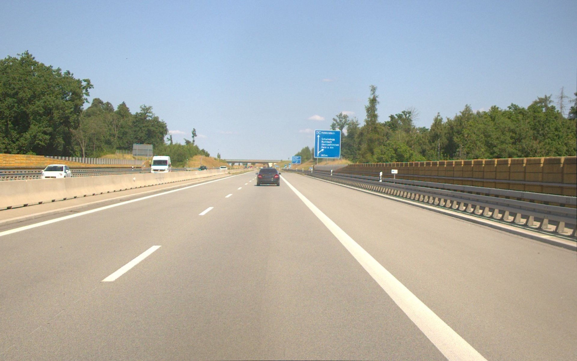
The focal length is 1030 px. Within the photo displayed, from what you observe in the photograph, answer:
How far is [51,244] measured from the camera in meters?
18.9

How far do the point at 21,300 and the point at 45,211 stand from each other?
18359mm

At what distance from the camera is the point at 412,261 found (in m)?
16.4

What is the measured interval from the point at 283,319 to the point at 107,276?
14.2ft

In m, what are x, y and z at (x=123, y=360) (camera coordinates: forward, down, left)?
(8.11, 1.43, 1.28)

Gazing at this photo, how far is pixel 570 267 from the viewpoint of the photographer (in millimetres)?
15629

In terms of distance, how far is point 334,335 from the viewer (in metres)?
9.26

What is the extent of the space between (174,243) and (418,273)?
6.34m

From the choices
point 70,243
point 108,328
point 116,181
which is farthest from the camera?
point 116,181

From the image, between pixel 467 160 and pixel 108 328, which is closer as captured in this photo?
pixel 108 328

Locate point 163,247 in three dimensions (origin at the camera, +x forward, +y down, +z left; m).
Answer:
(18.72, 1.28, 2.23)

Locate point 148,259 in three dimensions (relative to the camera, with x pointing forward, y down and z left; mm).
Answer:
(16394, 1304, 2204)

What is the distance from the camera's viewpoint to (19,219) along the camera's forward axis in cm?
2557

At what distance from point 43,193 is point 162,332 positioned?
980 inches

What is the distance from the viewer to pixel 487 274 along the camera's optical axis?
14.6m

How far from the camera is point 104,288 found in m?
12.6

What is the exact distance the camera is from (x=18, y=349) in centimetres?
845

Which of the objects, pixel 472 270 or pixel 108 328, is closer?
pixel 108 328

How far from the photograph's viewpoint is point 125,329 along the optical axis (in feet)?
31.2

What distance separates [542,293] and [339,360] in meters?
5.20

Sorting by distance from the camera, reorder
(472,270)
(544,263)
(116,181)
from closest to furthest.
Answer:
(472,270)
(544,263)
(116,181)

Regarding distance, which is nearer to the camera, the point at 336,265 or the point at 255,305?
the point at 255,305

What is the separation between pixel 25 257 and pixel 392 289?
6.60 metres
